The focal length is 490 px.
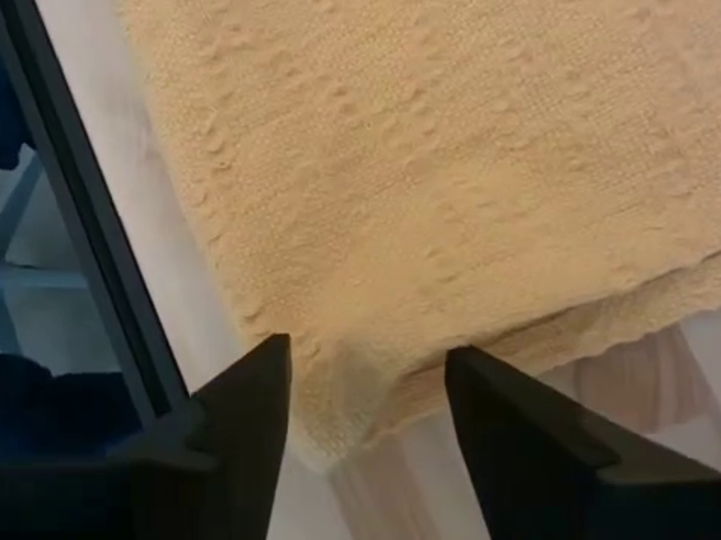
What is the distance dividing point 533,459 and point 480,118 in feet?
0.314

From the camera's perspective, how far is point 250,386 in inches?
3.02

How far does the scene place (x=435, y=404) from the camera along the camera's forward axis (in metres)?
0.143

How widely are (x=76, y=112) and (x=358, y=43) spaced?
0.101 metres

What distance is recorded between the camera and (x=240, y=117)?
14.4 cm

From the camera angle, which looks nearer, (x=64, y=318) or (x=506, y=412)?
(x=506, y=412)

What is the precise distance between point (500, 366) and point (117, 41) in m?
0.159

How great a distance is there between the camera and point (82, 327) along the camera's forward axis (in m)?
1.077

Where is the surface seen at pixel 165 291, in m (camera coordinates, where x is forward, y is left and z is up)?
(0.159, 0.065, -0.007)

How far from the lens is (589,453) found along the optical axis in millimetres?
63

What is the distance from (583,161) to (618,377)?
0.060 metres

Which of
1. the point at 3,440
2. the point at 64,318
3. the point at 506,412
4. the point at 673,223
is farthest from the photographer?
the point at 64,318

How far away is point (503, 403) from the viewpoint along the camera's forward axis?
81 millimetres

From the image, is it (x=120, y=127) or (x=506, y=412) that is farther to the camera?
(x=120, y=127)

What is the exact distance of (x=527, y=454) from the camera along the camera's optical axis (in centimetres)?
7.4

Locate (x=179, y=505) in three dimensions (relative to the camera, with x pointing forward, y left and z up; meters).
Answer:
(0.043, 0.016, -0.021)

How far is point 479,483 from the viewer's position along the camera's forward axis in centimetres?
9.1
